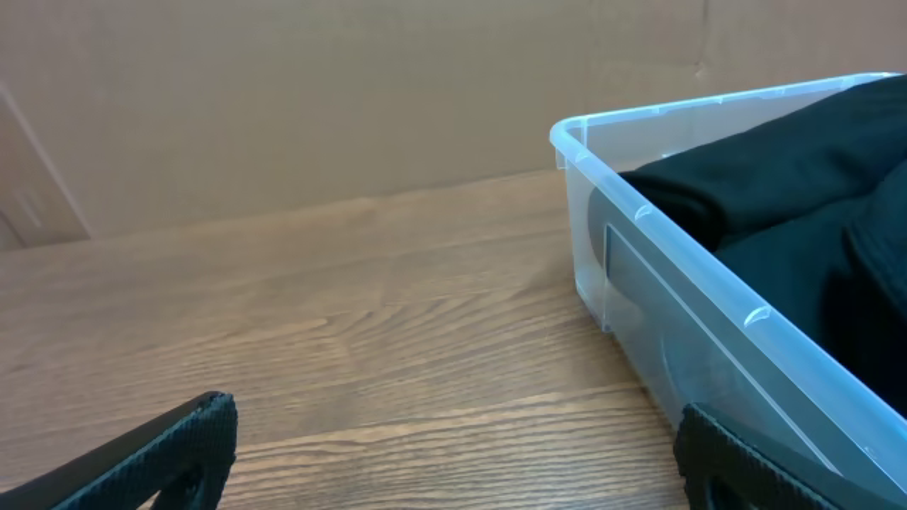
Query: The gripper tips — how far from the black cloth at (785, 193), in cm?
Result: 22.1 cm.
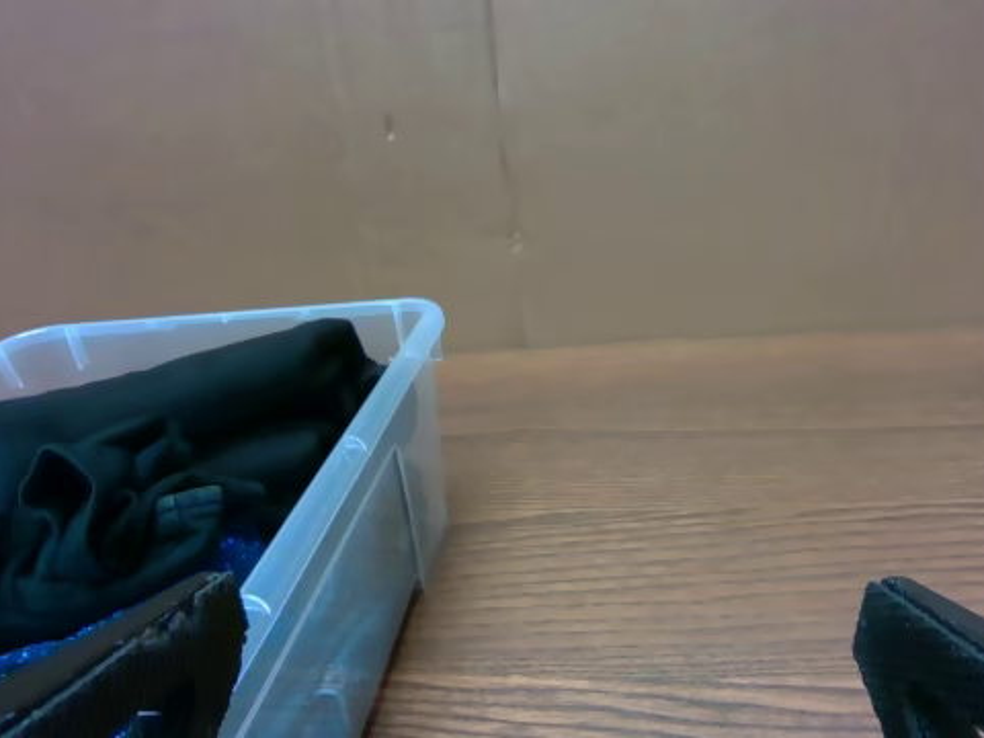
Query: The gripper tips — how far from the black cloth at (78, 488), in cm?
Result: 18.7 cm.
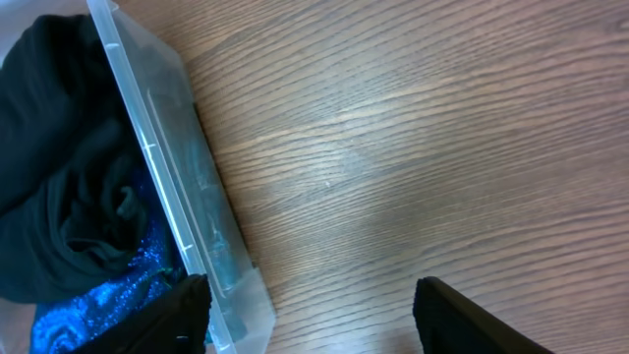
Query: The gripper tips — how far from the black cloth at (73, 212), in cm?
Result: 22.6 cm.
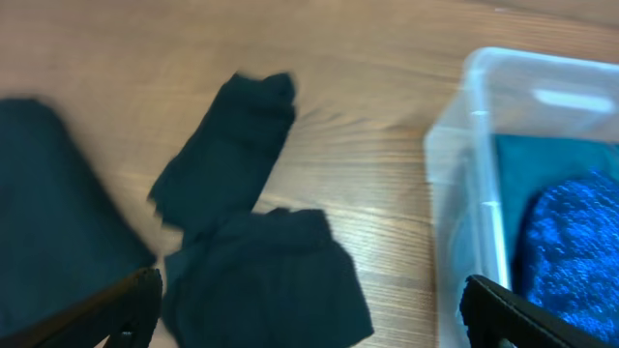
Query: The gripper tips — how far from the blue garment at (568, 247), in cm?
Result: 31.9 cm.
